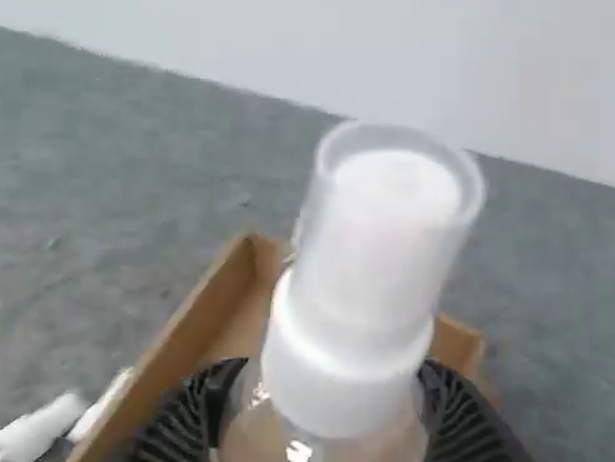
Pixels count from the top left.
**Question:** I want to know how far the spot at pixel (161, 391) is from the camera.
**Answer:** 0.308 m.

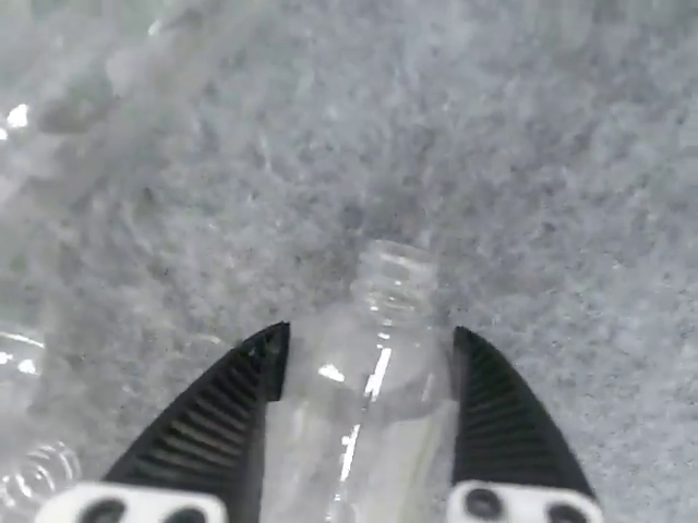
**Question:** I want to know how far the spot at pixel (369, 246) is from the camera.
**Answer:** 0.133 m.

